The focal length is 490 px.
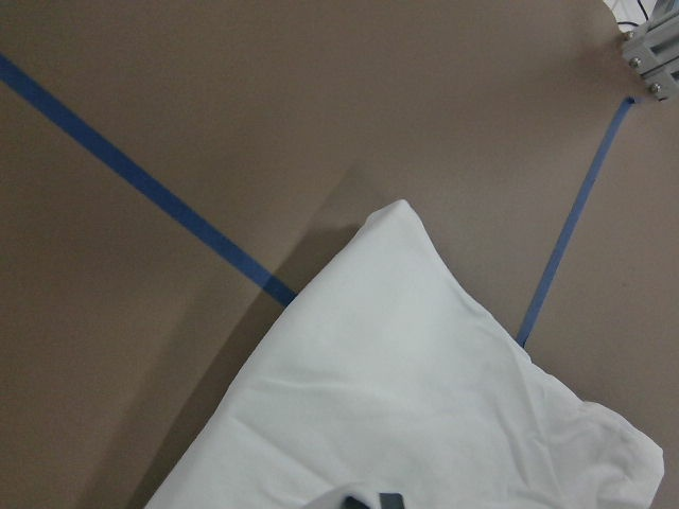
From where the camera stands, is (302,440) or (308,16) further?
(308,16)

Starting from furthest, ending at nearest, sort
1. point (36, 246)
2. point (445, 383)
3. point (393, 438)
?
point (445, 383), point (393, 438), point (36, 246)

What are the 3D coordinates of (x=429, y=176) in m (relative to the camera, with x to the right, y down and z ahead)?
(0.061, -0.056, 0.340)

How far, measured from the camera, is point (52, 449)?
0.719ft

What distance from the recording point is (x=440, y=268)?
32.1 centimetres

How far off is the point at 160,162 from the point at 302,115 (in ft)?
0.302

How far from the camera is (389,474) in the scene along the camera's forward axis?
286 millimetres

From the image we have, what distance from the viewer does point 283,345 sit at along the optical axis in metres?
0.268

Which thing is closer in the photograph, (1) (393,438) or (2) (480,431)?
(1) (393,438)

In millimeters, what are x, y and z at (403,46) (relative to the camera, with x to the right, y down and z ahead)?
(45, -150, 349)

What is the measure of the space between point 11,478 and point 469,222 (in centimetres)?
29.6

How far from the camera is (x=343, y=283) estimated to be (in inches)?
11.26

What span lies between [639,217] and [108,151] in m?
0.425

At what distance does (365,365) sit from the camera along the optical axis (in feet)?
0.950

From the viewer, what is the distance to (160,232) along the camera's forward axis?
10.05 inches

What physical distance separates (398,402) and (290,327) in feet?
0.274

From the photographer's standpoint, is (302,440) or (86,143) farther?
(302,440)

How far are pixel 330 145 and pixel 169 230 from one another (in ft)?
0.371

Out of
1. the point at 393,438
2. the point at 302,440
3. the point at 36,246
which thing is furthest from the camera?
the point at 393,438

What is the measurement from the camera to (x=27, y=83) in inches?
9.45

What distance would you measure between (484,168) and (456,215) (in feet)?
0.156

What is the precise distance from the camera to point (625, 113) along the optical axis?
0.451 meters

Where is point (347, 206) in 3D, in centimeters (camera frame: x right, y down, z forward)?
(0.5, -3.2, 30.8)
